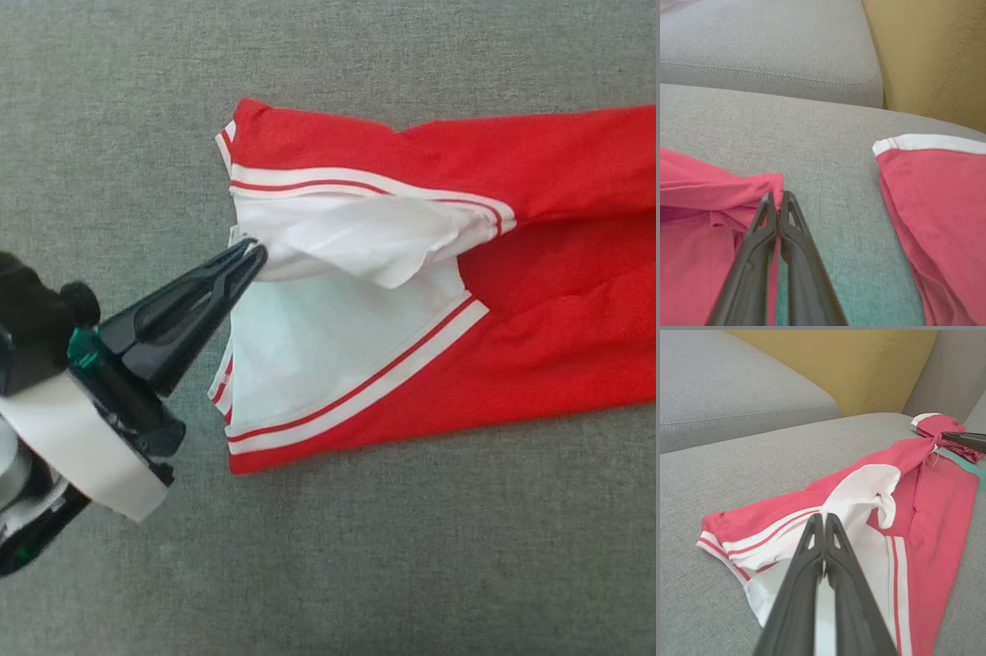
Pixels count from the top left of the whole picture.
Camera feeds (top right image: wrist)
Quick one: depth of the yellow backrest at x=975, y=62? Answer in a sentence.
The yellow backrest at x=975, y=62 has a depth from the camera of 35.1 centimetres.

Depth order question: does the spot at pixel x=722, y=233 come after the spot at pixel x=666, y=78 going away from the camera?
no

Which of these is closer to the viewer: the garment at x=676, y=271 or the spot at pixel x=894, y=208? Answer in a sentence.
Between the garment at x=676, y=271 and the spot at pixel x=894, y=208, the one that comes first in depth is the garment at x=676, y=271.

